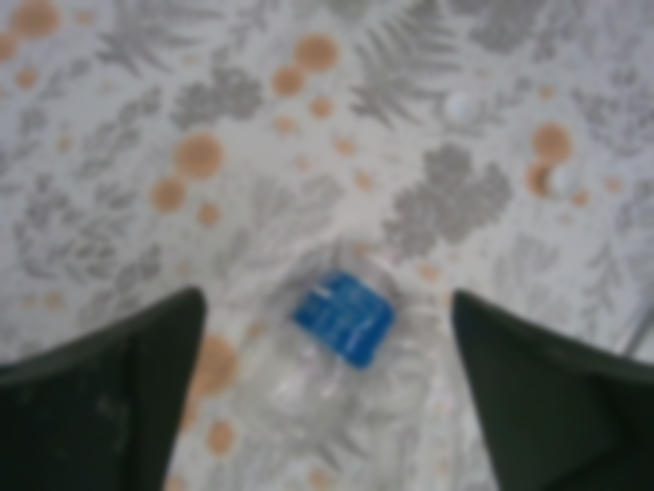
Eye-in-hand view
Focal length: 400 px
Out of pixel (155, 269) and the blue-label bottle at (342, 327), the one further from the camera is pixel (155, 269).
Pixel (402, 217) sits 13.8 inches from the camera.
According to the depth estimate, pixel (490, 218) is 14.0 inches from the camera.
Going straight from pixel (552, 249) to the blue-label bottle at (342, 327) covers 8.6 inches.
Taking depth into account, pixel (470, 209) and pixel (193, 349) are 11.4 inches apart.
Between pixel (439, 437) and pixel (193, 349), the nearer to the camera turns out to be pixel (193, 349).
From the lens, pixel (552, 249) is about 14.0 inches away.
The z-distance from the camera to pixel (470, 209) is 14.0 inches.
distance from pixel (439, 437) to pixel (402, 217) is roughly 7.2 inches
